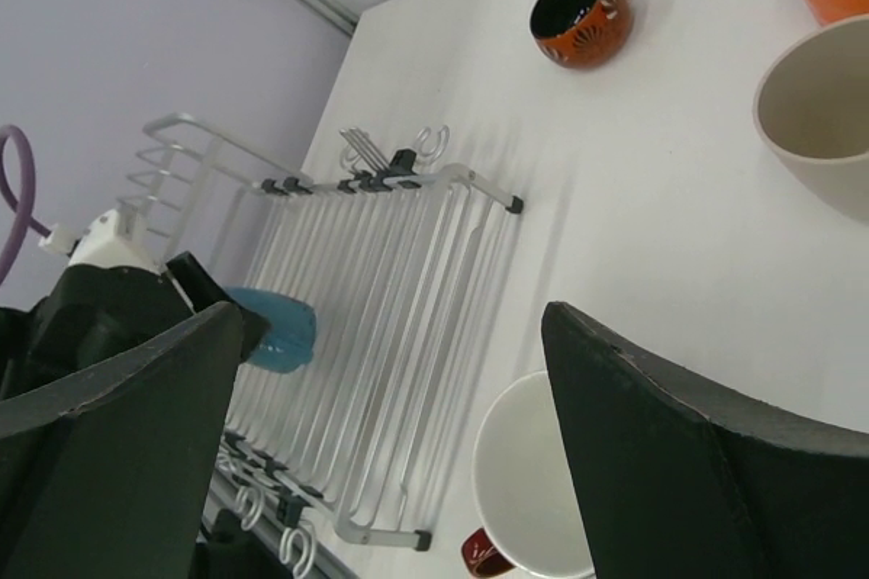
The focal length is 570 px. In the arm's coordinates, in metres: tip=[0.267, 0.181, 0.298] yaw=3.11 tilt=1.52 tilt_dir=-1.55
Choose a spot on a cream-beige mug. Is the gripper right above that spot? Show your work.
Cream-beige mug: pixel (826, 115)
Spot straight below the gripper: (752, 483)
Error right in the picture ~ 0.113 m
Error up in the picture ~ 0.162 m
Picture right, in the arm's axes = (cos(yaw), sin(yaw)) = (cos(3.11), sin(3.11)) = (-1.000, 0.032)
Picture up, in the arm's axes = (-sin(yaw), cos(yaw)) = (-0.032, -1.000)
Move = error right * picture right + error up * picture up = 0.113 * (-1.000, 0.032) + 0.162 * (-0.032, -1.000) = (-0.118, -0.158) m
New position = tip + move = (0.267, 0.181) + (-0.118, -0.158) = (0.149, 0.023) m
Length of the move = sqrt((-0.118)**2 + (-0.158)**2) = 0.197 m
Lined up (within 0.02 m)? 0.197 >= 0.02, so no
